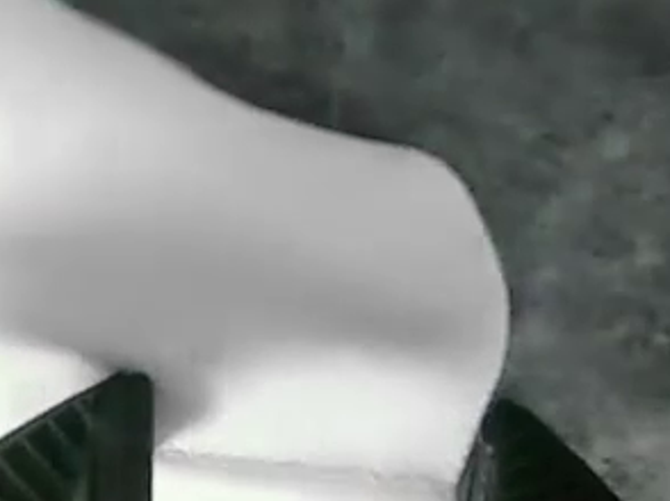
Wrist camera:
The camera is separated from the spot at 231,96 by 3.5 inches.
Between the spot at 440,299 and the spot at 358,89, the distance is 1.0 inches.
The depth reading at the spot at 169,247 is 3.9 inches.
